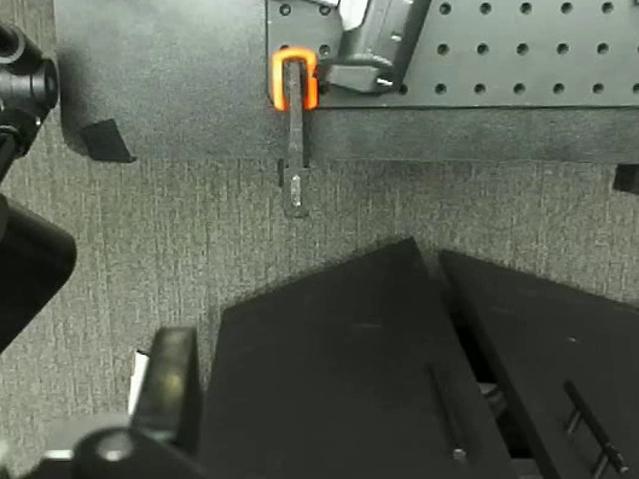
Q: Depth to the point at (465,406), please.
A. 83.9 cm B. 121.3 cm C. 58.0 cm
A: A. 83.9 cm
Q: How far from the camera would you say the point at (376,22) is?
A. 59.9 cm B. 24.2 cm C. 38.1 cm
A: A. 59.9 cm
Q: How far off is the point at (120,348) from whoever took this picture?
A. 152.6 cm B. 423.6 cm C. 301.4 cm D. 214.5 cm
A: A. 152.6 cm
Q: Quick one: depth of the point at (154,442)?
A. 11.5 cm B. 1.8 cm C. 3.4 cm D. 6.2 cm
A: A. 11.5 cm
Q: How much distance separates the camera from the point at (76,345)?
A. 296.6 cm B. 576.8 cm C. 1121.7 cm D. 152.5 cm
A: D. 152.5 cm
Q: Okay, the point at (96,19) versus the point at (408,343): which one's closer to the camera?
A. the point at (96,19) B. the point at (408,343)
A: A. the point at (96,19)
